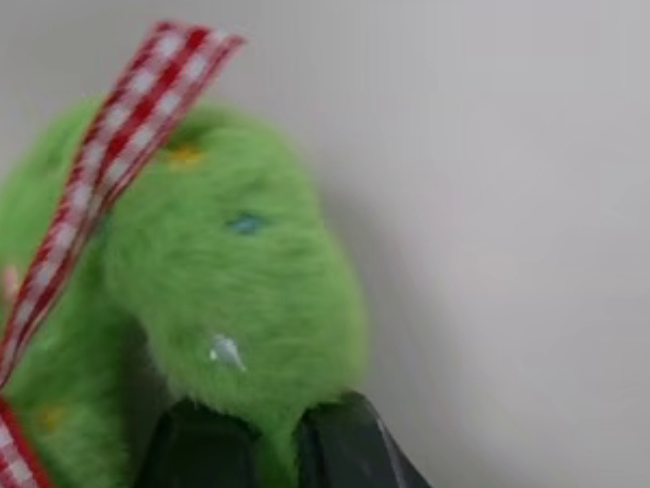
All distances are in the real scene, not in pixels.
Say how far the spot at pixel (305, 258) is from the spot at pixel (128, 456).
1.1 inches

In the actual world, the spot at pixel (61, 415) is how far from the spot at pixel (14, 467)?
0.3 inches

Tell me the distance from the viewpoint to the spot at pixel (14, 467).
3.1 inches

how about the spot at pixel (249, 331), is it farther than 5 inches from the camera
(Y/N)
N

